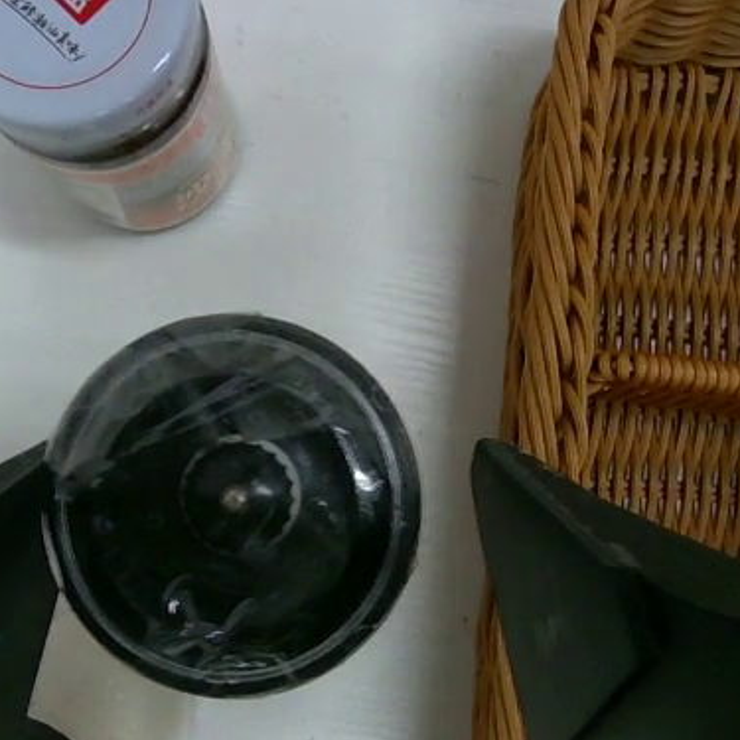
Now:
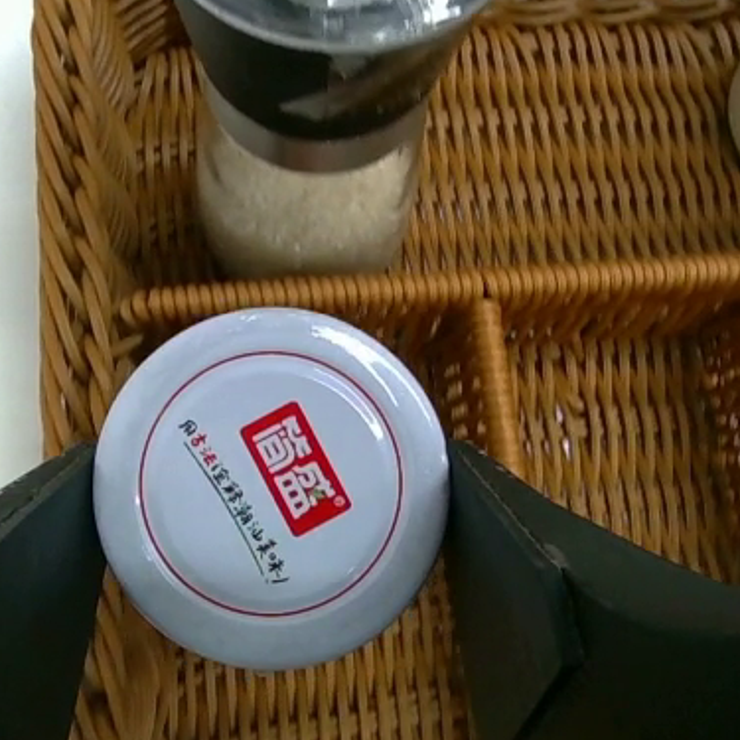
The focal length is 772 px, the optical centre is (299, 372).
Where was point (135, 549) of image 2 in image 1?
hidden
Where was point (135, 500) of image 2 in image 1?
hidden
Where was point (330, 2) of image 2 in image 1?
out of view
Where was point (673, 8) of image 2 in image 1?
out of view
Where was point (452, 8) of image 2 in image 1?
out of view
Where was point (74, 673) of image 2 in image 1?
on the gripper
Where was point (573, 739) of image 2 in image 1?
on the gripper
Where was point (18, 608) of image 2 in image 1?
on the gripper
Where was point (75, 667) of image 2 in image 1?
on the gripper
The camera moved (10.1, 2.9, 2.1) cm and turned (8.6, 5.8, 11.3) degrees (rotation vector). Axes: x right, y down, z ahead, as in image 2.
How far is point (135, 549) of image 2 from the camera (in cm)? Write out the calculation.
In image 1: hidden, so can't triangulate
Depth by eye ≈ 13.0 cm
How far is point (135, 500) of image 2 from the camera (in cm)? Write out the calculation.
In image 1: hidden, so can't triangulate
Depth by eye ≈ 13.0 cm
